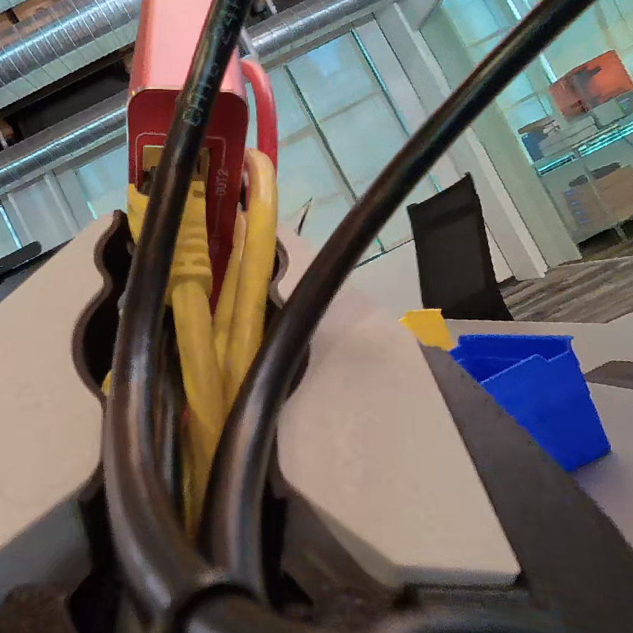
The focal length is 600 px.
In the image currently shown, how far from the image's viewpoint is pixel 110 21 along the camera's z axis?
3.214m

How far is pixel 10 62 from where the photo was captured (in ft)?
10.105

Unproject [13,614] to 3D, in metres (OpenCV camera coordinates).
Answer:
(-0.030, 0.029, 0.055)

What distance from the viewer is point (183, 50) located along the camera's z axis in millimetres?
116

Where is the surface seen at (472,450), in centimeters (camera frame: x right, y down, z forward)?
(1.8, 1.6, 8.3)

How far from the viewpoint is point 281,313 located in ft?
0.296

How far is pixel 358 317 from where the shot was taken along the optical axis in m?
0.102

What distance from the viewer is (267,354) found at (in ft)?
0.281

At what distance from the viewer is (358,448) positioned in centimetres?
8.0

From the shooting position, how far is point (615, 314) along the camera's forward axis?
357.8 centimetres

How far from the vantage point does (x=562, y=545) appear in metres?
0.074
